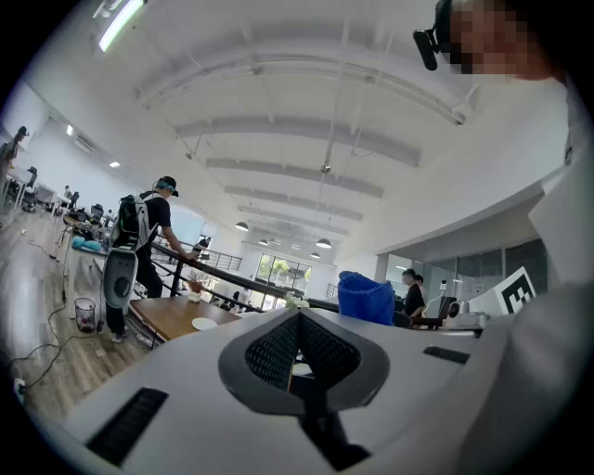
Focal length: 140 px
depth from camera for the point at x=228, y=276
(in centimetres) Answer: 115.7 centimetres
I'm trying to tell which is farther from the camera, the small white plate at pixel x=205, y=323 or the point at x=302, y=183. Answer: the point at x=302, y=183
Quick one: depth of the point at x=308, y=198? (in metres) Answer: 4.639 metres
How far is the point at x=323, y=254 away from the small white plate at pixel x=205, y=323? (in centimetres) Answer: 669.8 centimetres
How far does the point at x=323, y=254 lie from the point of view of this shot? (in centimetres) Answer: 709.2 centimetres
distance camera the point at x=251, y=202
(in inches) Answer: 219.2 inches
